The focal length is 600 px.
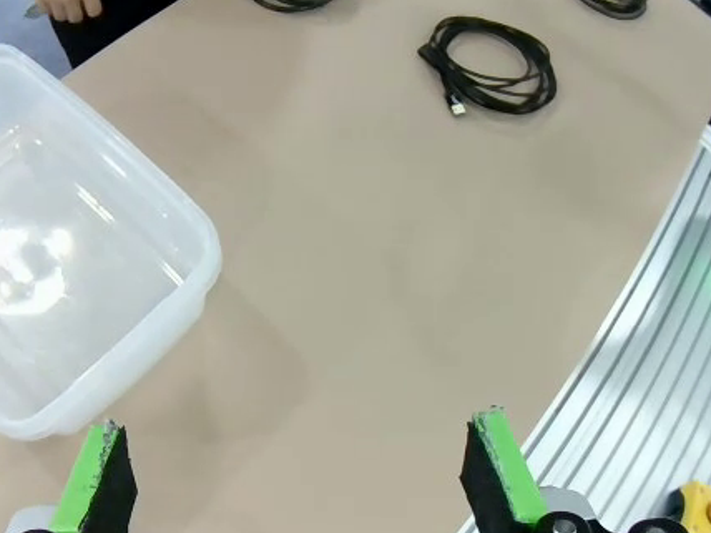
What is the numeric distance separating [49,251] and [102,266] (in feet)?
0.18

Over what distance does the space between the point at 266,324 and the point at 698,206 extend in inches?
28.00

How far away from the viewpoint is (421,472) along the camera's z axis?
46.8cm

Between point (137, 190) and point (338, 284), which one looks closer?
point (137, 190)

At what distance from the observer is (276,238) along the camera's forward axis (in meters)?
0.54

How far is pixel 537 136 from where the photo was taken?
25.25 inches

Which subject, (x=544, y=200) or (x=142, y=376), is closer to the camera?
(x=142, y=376)

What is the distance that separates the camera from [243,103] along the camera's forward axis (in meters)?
0.60

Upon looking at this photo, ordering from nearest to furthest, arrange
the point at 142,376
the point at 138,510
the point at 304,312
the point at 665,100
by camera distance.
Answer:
the point at 138,510
the point at 142,376
the point at 304,312
the point at 665,100

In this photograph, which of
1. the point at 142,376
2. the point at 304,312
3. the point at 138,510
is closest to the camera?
the point at 138,510

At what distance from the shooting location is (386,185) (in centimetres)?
58.2

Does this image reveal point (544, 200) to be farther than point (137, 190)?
Yes

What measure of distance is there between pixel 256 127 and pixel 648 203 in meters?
0.44

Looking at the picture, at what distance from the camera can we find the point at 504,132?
0.64 m

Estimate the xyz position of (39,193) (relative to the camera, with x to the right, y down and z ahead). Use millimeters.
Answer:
(-297, -71, 512)

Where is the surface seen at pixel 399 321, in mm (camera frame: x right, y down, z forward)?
(39, 47, 522)

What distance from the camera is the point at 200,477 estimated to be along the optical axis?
43.9cm

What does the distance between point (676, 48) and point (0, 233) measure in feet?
2.98

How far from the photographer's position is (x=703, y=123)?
2.329 feet

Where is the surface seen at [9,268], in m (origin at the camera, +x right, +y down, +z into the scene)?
(-0.308, 0.000, 0.476)

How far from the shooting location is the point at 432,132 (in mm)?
621

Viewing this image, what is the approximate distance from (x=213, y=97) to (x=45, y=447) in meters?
0.38

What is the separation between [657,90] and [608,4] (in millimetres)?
151
